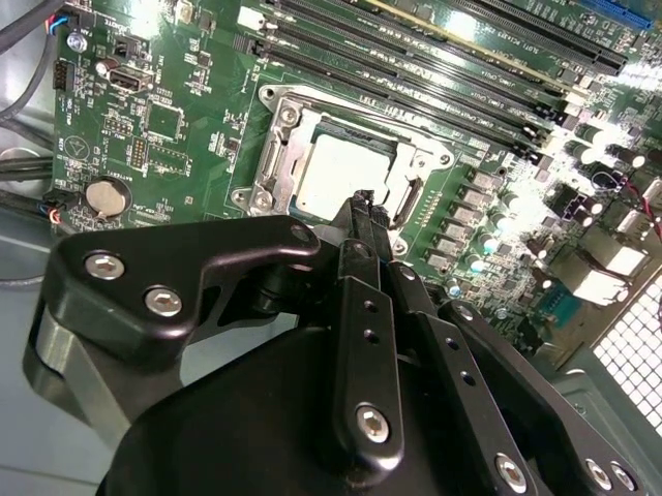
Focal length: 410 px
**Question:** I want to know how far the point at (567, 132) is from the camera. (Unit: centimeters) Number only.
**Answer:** 20.4

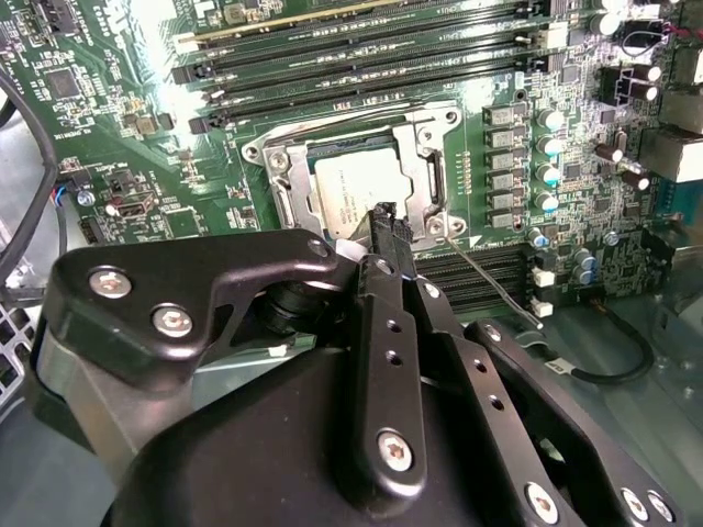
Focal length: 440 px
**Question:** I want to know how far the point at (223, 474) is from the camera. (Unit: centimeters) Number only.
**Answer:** 5.8

